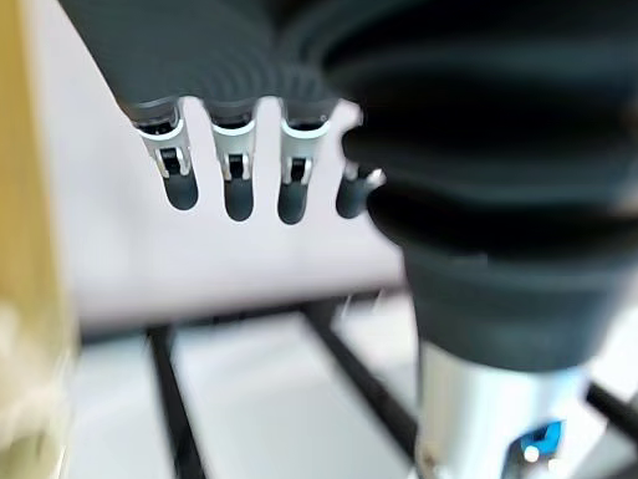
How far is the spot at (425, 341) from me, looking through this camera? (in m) 0.073 metres.
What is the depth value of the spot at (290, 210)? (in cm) 19.0 centimetres.
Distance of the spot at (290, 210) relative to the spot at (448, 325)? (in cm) 13.6 centimetres.
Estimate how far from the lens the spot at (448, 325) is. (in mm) 61 millimetres.
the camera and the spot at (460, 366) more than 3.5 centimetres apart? Yep.
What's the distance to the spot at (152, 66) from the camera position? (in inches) 2.5 inches.
